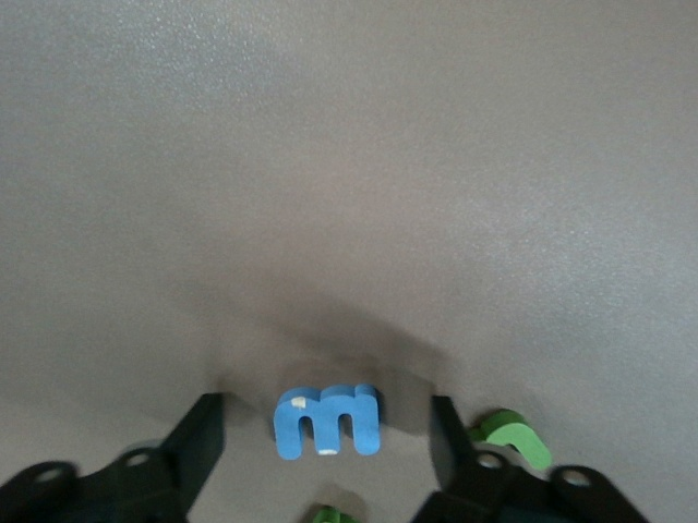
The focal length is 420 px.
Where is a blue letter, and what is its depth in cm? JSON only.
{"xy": [323, 408], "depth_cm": 14.4}
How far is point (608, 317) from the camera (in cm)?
14.6
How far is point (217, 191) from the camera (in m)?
0.135
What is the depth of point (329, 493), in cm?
16.0
